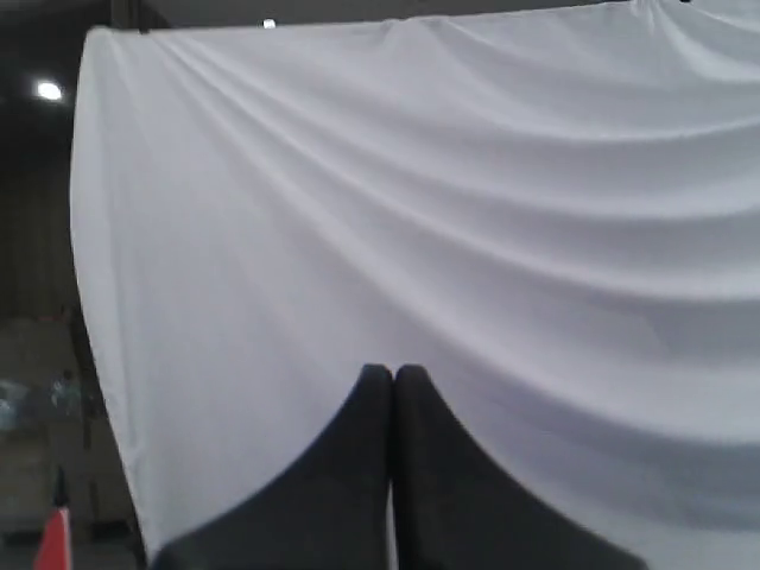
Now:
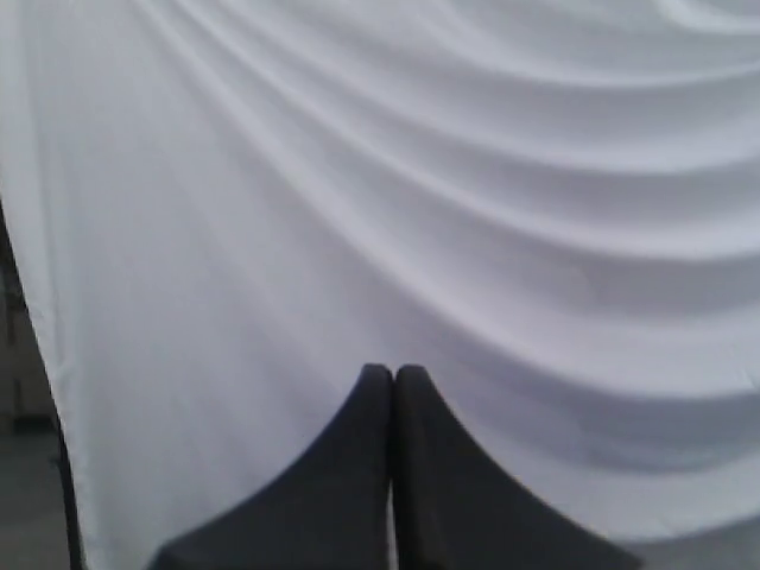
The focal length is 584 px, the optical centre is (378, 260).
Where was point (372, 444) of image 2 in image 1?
on the gripper
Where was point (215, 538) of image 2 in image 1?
on the gripper
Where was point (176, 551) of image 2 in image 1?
on the gripper
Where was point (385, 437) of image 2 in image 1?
on the gripper
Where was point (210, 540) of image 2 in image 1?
on the gripper
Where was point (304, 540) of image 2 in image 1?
on the gripper
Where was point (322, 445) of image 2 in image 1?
on the gripper
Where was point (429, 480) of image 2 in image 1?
on the gripper
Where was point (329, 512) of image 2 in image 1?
on the gripper
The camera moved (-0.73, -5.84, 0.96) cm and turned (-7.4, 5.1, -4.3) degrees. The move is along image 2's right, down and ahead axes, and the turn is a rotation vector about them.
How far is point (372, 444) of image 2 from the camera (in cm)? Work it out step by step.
Same point in image 1: it moves with the camera, so can't triangulate
Depth ≈ 8.5 cm
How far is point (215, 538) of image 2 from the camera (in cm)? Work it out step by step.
Same point in image 1: it moves with the camera, so can't triangulate
Depth ≈ 5.8 cm
